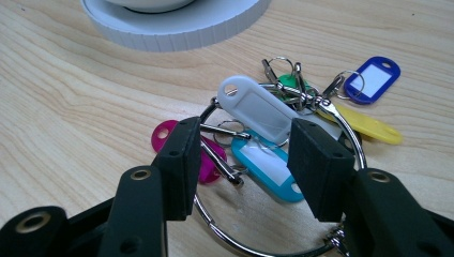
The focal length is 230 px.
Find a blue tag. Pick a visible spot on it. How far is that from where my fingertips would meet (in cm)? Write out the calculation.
Where the fingertips would meet: at (245, 141), depth: about 11.2 cm
Blue tag: at (379, 71), depth: about 14.9 cm
Forward = object depth - fingertip depth = 14.9 - 11.2 = 3.7 cm
Right of the fingertips: about 9.0 cm
Down from the fingertips: about -4.3 cm
Total distance = sqrt(forward^2 + right^2 + down^2) = sqrt(3.7^2 + 9.0^2 + (-4.3)^2) = 10.6 cm
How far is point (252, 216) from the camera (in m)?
0.11
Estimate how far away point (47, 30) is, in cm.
19.5
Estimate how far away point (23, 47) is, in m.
0.18
